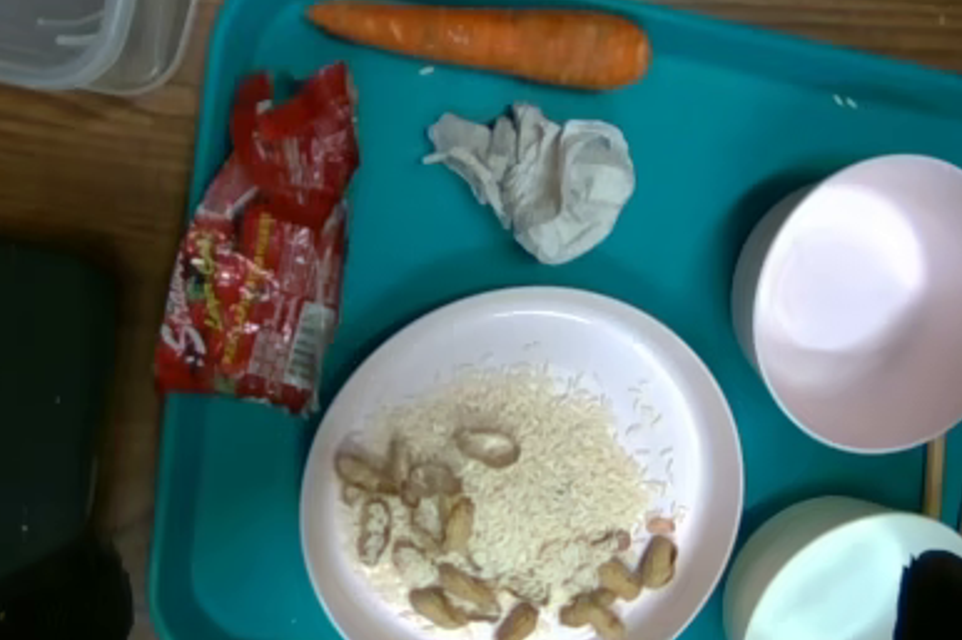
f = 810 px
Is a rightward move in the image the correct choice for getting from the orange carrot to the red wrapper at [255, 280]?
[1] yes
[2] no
[2] no
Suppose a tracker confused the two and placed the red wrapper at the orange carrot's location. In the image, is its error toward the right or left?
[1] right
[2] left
[1] right
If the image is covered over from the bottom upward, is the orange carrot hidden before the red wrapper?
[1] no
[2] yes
[1] no
